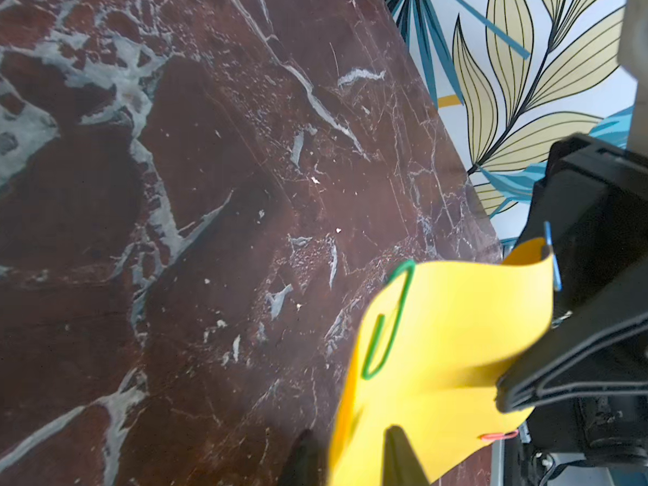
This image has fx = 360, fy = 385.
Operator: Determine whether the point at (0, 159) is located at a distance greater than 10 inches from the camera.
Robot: no
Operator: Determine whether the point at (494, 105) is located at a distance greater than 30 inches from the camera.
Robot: no
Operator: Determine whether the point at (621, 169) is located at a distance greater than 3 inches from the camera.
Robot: yes
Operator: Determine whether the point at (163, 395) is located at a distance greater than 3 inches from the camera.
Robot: yes
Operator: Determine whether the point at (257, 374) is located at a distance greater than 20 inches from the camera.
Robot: no
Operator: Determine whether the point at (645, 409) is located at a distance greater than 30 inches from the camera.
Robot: no
